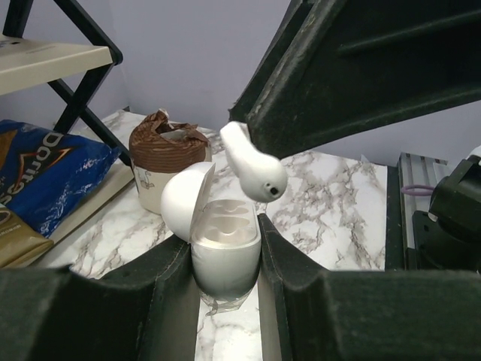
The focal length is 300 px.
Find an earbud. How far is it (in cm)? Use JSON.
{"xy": [261, 173], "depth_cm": 7.5}
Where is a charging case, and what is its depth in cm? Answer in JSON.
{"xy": [221, 229], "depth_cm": 10.1}
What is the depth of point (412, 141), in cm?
62.8
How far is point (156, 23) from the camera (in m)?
0.701
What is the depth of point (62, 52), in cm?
38.5
